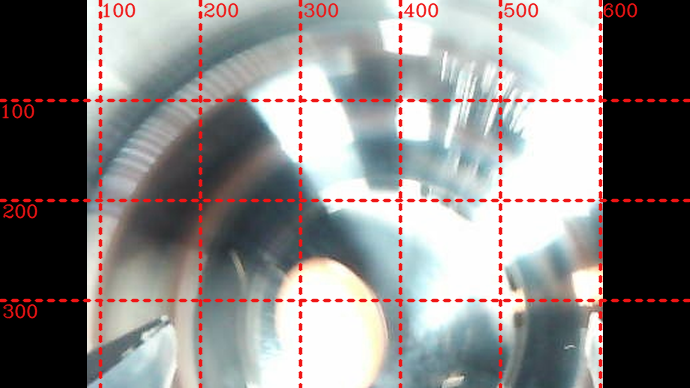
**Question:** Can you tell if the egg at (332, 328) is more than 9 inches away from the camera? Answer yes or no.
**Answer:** Yes

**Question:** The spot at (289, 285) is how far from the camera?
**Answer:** Its depth is about 12.0 inches.

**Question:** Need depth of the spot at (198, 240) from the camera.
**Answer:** It's roughly 10.7 inches from the lens.

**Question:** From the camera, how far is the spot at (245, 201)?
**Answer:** Maybe 11.0 inches.

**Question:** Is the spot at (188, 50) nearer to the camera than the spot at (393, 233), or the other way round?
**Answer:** the spot at (188, 50)

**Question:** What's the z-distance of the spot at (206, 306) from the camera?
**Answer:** The camera is 11.1 inches from the spot at (206, 306).

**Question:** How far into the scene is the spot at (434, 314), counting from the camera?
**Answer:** Its depth is about 11.9 inches.

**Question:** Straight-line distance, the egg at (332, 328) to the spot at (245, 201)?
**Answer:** Around 3.0 inches.

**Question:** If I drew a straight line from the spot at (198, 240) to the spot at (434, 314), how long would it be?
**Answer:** Around 4.8 inches.

